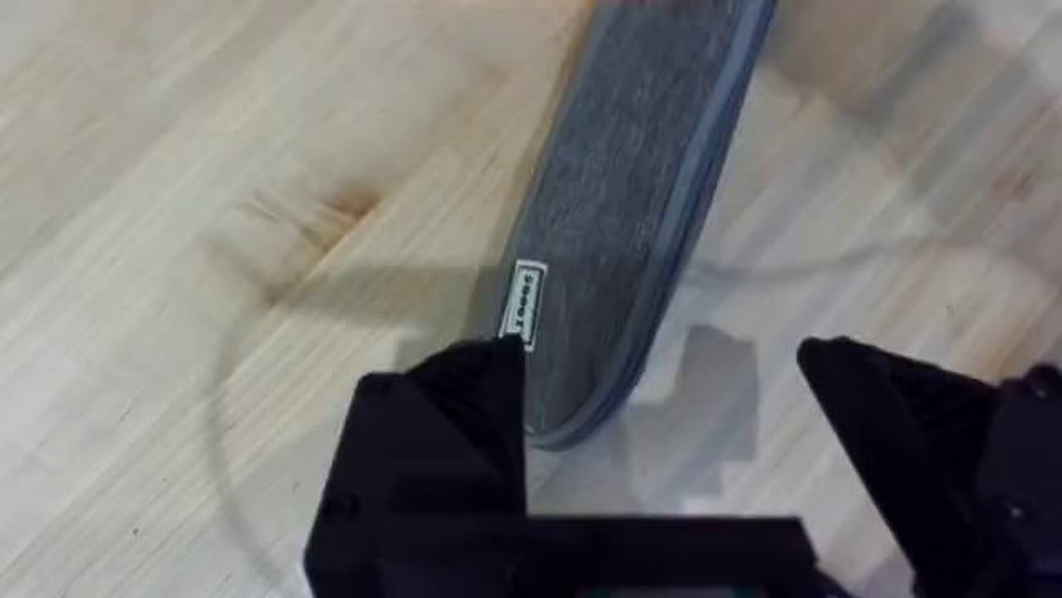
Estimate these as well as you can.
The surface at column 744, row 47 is 0.098 m above the table.
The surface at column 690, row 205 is 0.099 m above the table.
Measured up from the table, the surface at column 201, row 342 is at 0.000 m.
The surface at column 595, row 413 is 0.074 m above the table.
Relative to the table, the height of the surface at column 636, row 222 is 0.092 m.
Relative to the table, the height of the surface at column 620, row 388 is 0.083 m.
